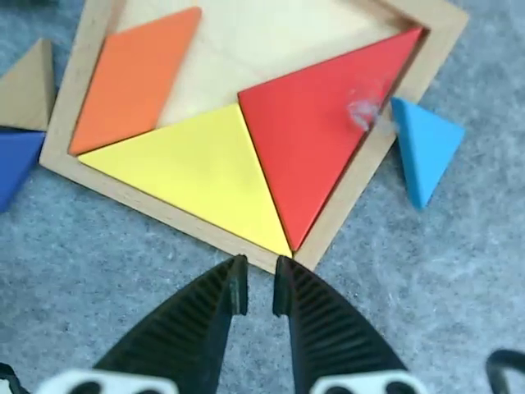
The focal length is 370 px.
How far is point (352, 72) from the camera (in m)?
0.131
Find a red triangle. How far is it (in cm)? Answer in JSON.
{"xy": [307, 116], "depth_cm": 13.7}
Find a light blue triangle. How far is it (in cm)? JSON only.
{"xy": [429, 139], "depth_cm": 13.5}
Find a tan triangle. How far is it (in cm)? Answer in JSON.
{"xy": [28, 84], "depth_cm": 13.7}
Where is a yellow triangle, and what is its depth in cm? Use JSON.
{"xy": [198, 163], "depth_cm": 14.4}
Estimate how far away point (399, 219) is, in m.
0.157
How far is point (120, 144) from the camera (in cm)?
14.3
